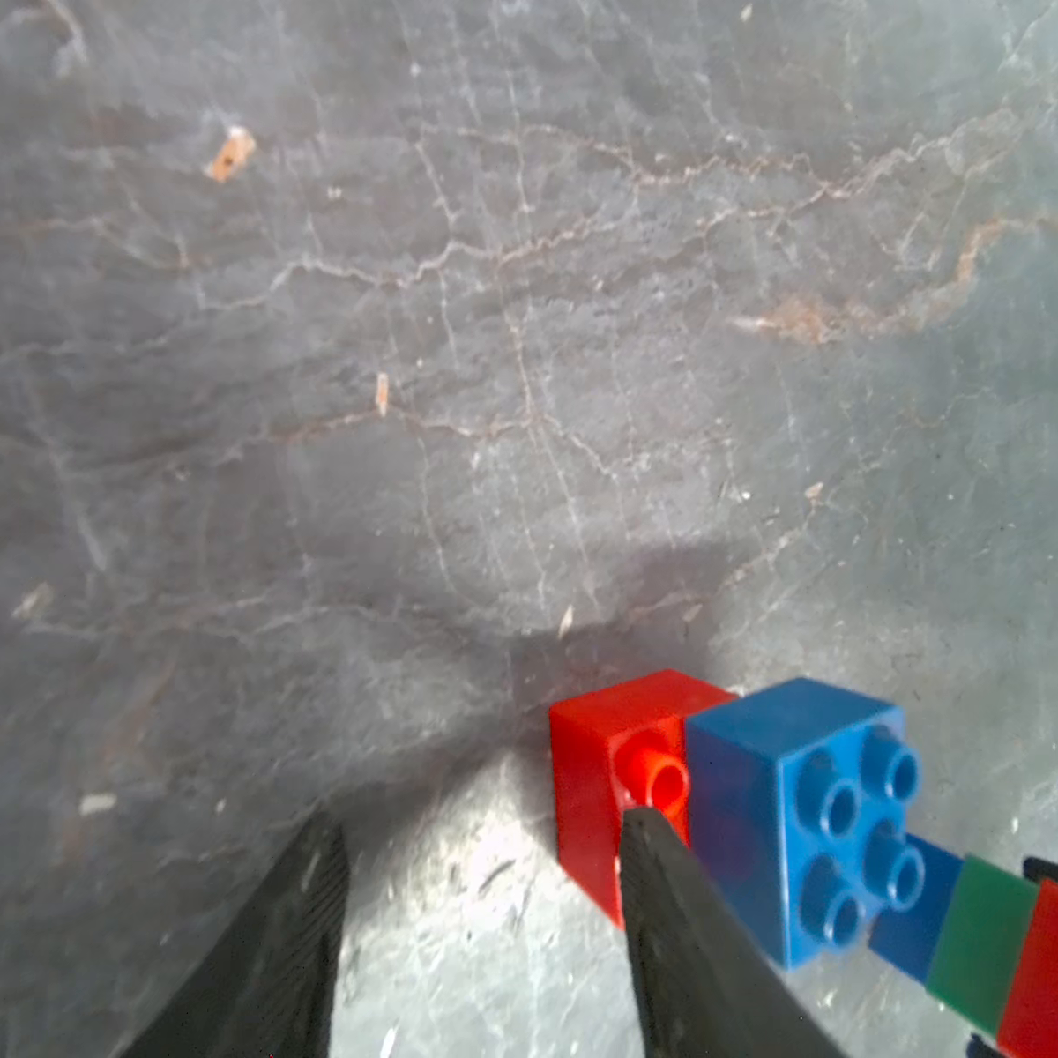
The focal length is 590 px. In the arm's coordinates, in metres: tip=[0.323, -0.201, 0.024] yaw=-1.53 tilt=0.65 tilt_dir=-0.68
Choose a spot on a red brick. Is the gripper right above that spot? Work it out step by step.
Red brick: pixel (586, 778)
Spot straight below the gripper: (445, 816)
Offset right in the picture ≈ 0.023 m
Offset up in the picture ≈ 0.006 m
Picture right, in the arm's axes = (cos(yaw), sin(yaw)) = (cos(-1.53), sin(-1.53)) = (0.041, -0.999)
Picture up, in the arm's axes = (-sin(yaw), cos(yaw)) = (0.999, 0.041)
Move = offset right * picture right + offset up * picture up = 0.023 * (0.041, -0.999) + 0.006 * (0.999, 0.041) = (0.007, -0.023) m
New position = tip + move = (0.323, -0.201) + (0.007, -0.023) = (0.330, -0.224) m
Length of the move = sqrt(0.007^2 + (-0.023)^2) = 0.024 m
Lined up (within 0.02 m)? 0.024 >= 0.02, so no
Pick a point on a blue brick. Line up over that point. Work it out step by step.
Blue brick: pixel (807, 805)
Spot straight below the gripper: (445, 816)
Offset right in the picture ≈ 0.044 m
Offset up in the picture ≈ 0.008 m
Picture right, in the arm's axes = (cos(yaw), sin(yaw)) = (cos(-1.53), sin(-1.53)) = (0.041, -0.999)
Picture up, in the arm's axes = (-sin(yaw), cos(yaw)) = (0.999, 0.041)
Move = offset right * picture right + offset up * picture up = 0.044 * (0.041, -0.999) + 0.008 * (0.999, 0.041) = (0.010, -0.044) m
New position = tip + move = (0.323, -0.201) + (0.010, -0.044) = (0.333, -0.245) m
Length of the move = sqrt(0.010^2 + (-0.044)^2) = 0.045 m
Lined up already (within 0.02 m)? 0.045 >= 0.02, so no
